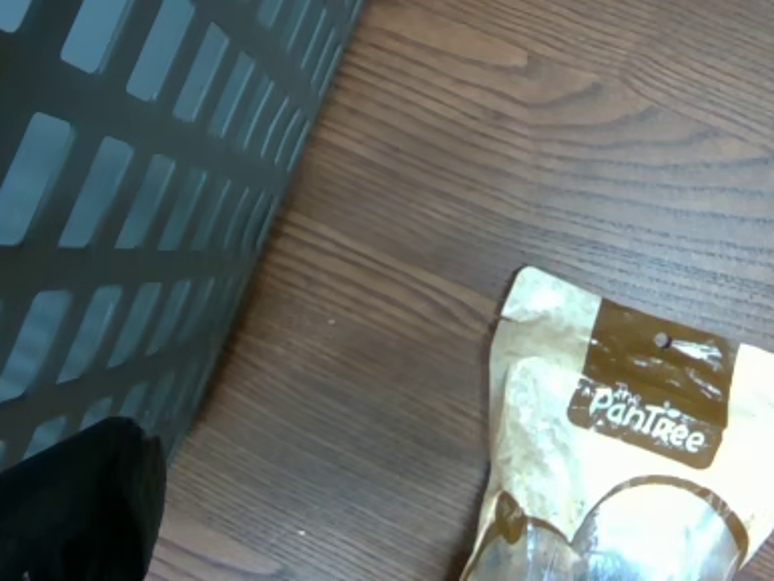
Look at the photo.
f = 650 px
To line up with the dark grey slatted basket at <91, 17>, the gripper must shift left.
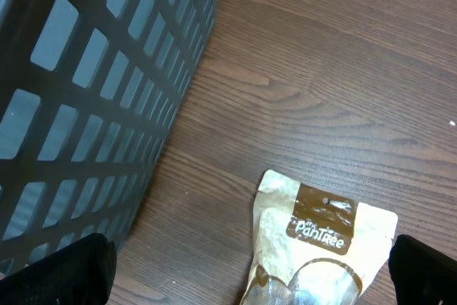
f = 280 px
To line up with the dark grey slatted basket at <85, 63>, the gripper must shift left.
